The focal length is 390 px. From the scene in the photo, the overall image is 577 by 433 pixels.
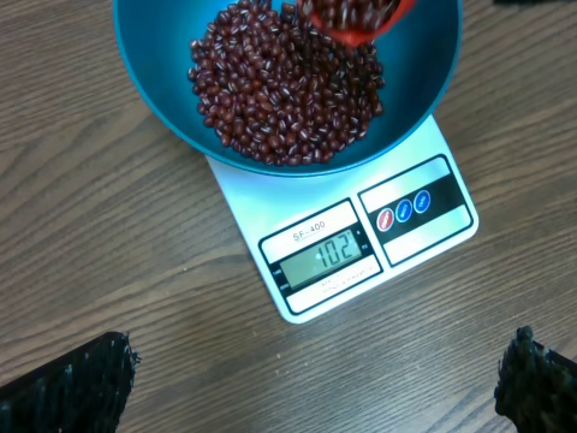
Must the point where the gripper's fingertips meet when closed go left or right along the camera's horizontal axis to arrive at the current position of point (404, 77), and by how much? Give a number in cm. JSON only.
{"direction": "right", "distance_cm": 6.3}

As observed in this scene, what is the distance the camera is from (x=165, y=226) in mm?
279

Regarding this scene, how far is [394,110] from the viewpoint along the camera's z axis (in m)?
0.23

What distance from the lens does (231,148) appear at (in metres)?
0.23

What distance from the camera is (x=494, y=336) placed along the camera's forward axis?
0.883ft

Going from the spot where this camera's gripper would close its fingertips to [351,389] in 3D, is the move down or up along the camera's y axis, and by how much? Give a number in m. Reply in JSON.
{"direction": "down", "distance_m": 0.085}

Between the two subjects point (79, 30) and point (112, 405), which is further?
point (79, 30)

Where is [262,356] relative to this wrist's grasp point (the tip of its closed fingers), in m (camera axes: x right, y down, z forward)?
(-0.025, 0.062, 0.174)

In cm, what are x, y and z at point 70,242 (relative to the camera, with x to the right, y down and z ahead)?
(-14.8, 1.8, 27.8)

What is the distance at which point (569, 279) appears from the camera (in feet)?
0.90

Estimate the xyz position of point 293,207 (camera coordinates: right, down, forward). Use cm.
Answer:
(0.4, -0.6, 25.7)

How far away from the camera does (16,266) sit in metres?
0.28

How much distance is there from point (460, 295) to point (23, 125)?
33.2cm

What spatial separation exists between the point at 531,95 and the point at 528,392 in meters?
0.28

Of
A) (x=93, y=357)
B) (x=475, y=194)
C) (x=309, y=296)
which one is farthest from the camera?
(x=475, y=194)

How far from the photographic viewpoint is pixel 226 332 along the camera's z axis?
0.889ft

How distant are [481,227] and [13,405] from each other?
11.14 inches

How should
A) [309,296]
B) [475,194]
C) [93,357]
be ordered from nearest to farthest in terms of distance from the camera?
[93,357] < [309,296] < [475,194]

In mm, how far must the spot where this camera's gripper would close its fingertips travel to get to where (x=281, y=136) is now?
156

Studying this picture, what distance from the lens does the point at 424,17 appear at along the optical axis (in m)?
0.21

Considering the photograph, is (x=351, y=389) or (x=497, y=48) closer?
(x=351, y=389)

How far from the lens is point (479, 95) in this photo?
288 millimetres

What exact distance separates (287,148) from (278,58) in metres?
0.06

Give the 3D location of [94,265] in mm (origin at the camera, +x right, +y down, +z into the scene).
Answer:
(-131, 33, 277)

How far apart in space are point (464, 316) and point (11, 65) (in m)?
0.37

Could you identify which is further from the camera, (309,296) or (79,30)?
(79,30)
